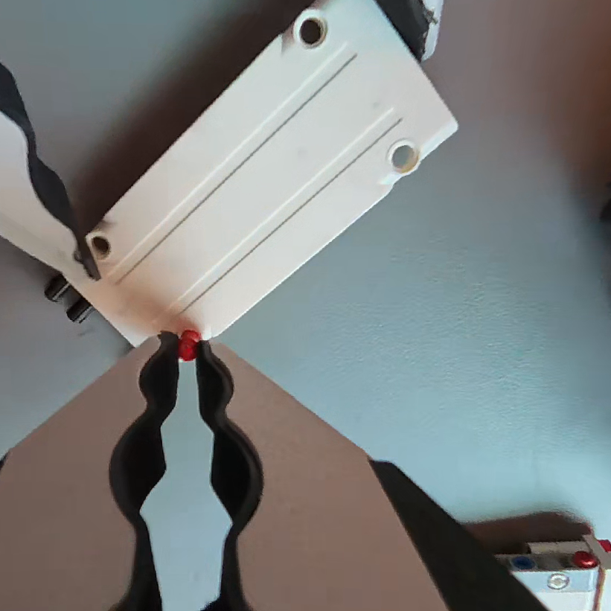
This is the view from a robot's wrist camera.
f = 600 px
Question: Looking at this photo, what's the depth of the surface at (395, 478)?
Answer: ~93 millimeters

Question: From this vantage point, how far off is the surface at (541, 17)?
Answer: ~153 millimeters

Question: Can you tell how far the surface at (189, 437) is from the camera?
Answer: ~168 millimeters

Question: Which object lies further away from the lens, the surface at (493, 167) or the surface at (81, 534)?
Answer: the surface at (493, 167)

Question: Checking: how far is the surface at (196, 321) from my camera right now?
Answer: ~152 millimeters

